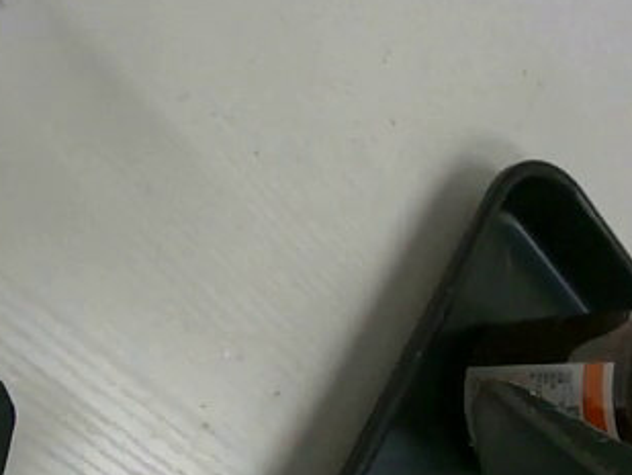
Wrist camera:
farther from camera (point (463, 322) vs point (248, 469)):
point (463, 322)
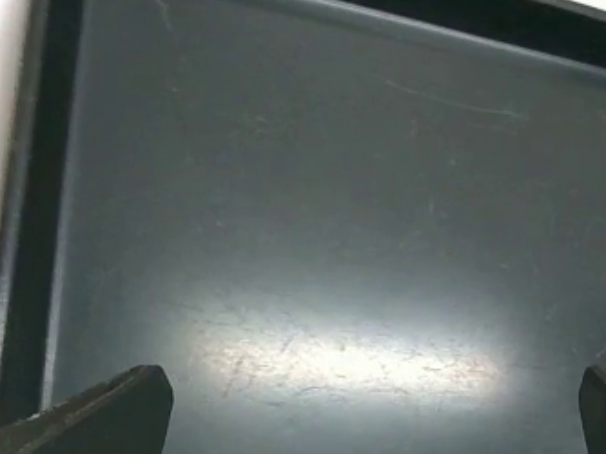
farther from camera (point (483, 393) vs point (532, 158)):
point (532, 158)
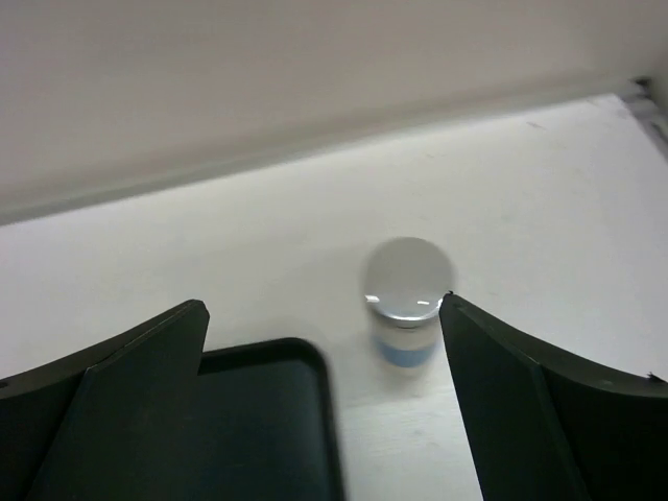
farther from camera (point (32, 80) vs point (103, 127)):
point (103, 127)
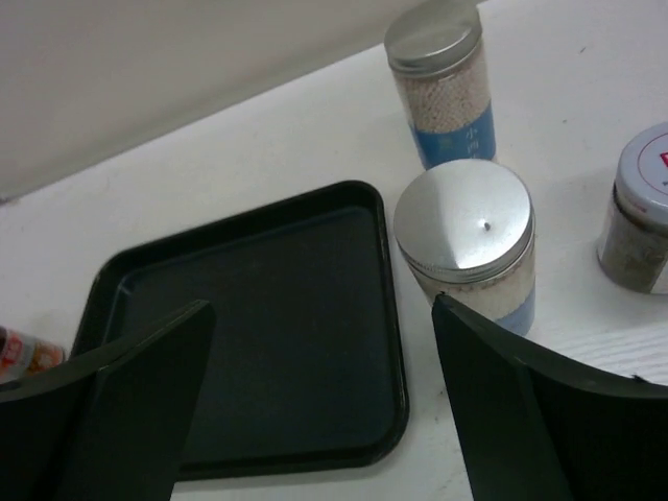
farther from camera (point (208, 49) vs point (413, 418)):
point (208, 49)
